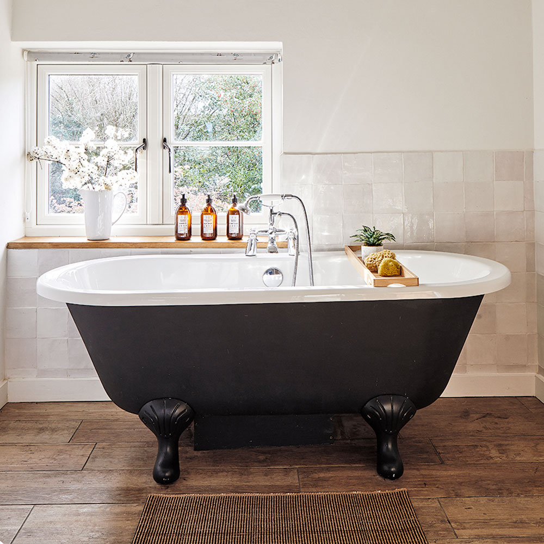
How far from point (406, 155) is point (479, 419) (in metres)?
1.30

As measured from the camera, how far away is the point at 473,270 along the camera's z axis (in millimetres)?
2332

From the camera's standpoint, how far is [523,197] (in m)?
2.82

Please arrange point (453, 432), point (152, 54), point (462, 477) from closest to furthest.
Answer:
1. point (462, 477)
2. point (453, 432)
3. point (152, 54)

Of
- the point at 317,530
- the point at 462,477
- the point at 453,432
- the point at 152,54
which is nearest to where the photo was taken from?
the point at 317,530

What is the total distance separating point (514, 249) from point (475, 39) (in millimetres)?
1052

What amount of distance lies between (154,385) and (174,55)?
1.84 m

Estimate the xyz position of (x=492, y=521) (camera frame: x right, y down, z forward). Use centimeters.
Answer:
(70, 79, 179)

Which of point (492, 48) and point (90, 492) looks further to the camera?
point (492, 48)

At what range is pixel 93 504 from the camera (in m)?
1.90

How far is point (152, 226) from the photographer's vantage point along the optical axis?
311 centimetres

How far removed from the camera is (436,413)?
8.67ft

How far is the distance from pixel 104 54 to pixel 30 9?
39cm

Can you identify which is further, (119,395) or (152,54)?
(152,54)

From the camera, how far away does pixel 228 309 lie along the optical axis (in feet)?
6.10

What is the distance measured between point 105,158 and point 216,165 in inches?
23.0

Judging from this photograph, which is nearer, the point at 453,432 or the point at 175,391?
the point at 175,391

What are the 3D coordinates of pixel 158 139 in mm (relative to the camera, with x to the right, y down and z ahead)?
(-617, -721, 3084)

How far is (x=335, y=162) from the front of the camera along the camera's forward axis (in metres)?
2.83

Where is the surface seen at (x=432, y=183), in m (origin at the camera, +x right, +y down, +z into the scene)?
(0.80, -0.44, 2.82)

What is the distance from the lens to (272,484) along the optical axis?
2.00m

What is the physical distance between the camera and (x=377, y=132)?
2.82 m

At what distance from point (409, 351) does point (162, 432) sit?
92cm
